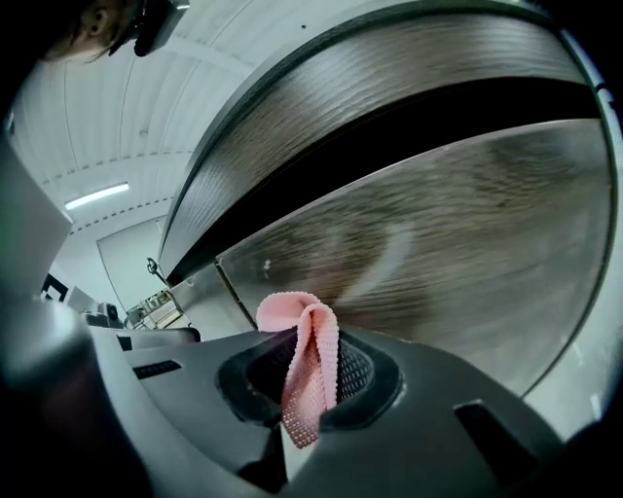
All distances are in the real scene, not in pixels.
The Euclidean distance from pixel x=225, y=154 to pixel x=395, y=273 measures 13 cm.
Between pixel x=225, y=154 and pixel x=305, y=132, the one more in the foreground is pixel x=305, y=132.
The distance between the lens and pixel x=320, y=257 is 9 cm.
